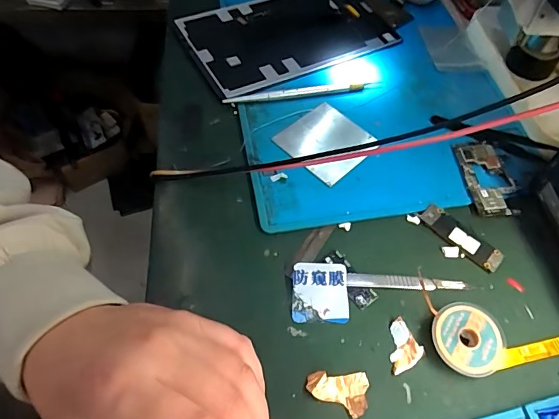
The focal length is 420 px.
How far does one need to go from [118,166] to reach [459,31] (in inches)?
39.96

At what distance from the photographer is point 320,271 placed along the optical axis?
283mm

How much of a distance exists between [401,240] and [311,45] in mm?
220

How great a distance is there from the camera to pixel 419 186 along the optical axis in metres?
0.324

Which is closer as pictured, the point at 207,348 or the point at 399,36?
the point at 207,348

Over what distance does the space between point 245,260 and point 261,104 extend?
0.488 feet

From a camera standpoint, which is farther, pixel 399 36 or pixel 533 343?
pixel 399 36

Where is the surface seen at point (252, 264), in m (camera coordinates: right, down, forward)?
(-0.017, 0.039, 0.293)

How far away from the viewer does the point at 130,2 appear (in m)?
0.834

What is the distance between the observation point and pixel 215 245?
301 millimetres

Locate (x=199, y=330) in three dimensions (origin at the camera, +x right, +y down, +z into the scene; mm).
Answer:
(-43, 66, 230)

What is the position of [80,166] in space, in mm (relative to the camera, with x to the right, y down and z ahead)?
(-533, -114, 1192)

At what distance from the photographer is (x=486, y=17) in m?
0.409

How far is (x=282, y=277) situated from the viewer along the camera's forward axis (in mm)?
287

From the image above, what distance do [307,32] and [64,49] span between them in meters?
1.195

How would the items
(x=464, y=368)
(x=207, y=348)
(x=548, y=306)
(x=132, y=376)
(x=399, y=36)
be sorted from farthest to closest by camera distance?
(x=399, y=36), (x=548, y=306), (x=464, y=368), (x=207, y=348), (x=132, y=376)

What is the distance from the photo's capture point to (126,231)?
3.909ft

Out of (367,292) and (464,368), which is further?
(367,292)

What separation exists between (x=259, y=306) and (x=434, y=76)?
279 mm

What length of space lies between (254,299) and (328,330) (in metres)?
0.053

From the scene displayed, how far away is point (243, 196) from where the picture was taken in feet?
1.051

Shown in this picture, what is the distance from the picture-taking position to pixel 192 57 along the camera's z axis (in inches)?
15.79

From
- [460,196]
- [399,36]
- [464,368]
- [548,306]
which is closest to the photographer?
[464,368]
